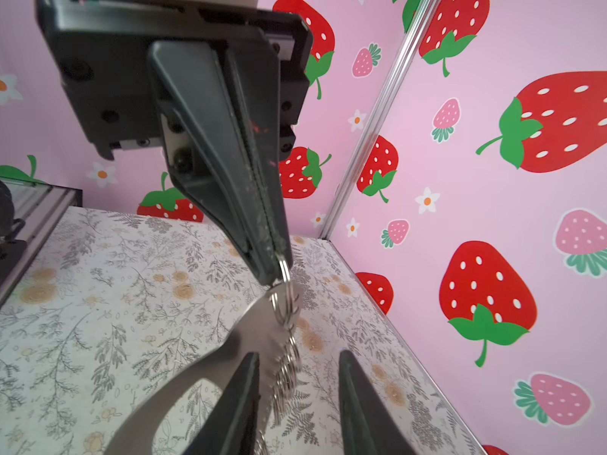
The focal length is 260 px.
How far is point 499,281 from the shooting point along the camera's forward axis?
0.499m

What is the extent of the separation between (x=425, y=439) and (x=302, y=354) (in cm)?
23.4

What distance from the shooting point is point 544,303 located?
1.446 feet

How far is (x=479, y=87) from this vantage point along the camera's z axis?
572 mm

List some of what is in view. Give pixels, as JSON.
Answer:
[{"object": "flat grey metal crescent keyring", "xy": [238, 338]}]

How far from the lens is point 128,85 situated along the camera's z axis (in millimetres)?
89

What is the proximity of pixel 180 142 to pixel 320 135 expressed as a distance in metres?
0.710

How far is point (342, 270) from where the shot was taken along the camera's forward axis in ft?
2.555

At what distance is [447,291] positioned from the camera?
57.8 centimetres

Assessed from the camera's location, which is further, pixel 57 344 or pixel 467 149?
pixel 467 149

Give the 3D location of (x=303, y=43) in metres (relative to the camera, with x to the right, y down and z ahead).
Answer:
(0.000, -0.082, 0.120)

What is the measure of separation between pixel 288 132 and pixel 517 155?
0.554m

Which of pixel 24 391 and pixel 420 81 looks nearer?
pixel 24 391

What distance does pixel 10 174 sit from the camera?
0.545 metres

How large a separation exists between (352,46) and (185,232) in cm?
63.8

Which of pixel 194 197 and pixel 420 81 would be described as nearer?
pixel 194 197

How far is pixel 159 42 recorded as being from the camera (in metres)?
0.080

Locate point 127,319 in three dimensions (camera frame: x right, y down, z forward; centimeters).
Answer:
(-27.8, 13.5, 39.9)
